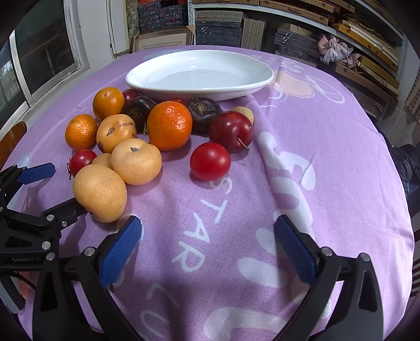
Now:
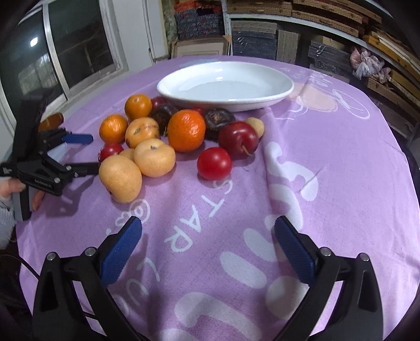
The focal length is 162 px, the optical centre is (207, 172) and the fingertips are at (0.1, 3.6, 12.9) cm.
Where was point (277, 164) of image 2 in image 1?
[275, 155]
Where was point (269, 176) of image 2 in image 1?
[269, 169]
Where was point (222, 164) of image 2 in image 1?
[221, 161]
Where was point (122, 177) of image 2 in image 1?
[105, 194]
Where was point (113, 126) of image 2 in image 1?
[81, 128]
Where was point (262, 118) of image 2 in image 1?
[248, 106]
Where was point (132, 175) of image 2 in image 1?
[116, 187]
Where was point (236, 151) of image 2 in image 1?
[232, 145]
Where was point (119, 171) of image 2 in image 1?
[100, 186]
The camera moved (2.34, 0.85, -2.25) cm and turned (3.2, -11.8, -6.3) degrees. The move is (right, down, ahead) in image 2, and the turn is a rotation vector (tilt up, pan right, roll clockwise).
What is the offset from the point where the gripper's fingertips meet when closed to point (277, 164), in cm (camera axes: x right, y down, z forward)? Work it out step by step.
Match in image 1: (275, 155)
Lens distortion: small
Corrected for the turn = (275, 155) rotated by (-3.2, 11.8, 6.3) degrees = (319, 173)
Parallax in x = 319 − 277 = 42 px
Pixels from centre = 319 − 207 = 112 px
Depth = (focal length × move right − pixels from centre × move ahead) ÷ parallax = (162 × 2.34 − 112 × (-2.25)) ÷ 42 = (379.08 − (-252)) ÷ 42 = 631.08 ÷ 42 = 15.0 cm
Right of the camera ≈ 6.9 cm
Down from the camera ≈ -0.9 cm
From the fingertips = (right, down, depth) − fingertips = (6.9, -0.9, 15.0) − (0.1, 3.6, 12.9) = (6.8, -4.5, 2.1) cm
If I closed now, would that point be between the fingertips? no
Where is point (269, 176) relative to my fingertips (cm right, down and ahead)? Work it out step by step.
Match in image 1: (269, 169)
Lens distortion: small
Corrected for the turn = (269, 169) rotated by (-3.2, 11.8, 6.3) degrees = (311, 188)
Parallax in x = 311 − 269 = 42 px
Pixels from centre = 311 − 207 = 104 px
Depth = (focal length × move right − pixels from centre × move ahead) ÷ parallax = (162 × 2.34 − 104 × (-2.25)) ÷ 42 = (379.08 − (-234)) ÷ 42 = 613.08 ÷ 42 = 14.6 cm
Right of the camera ≈ 5.9 cm
Down from the camera ≈ 0.4 cm
From the fingertips = (right, down, depth) − fingertips = (5.9, 0.4, 14.6) − (0.1, 3.6, 12.9) = (5.8, -3.2, 1.7) cm
If I closed now, would that point be between the fingertips? no
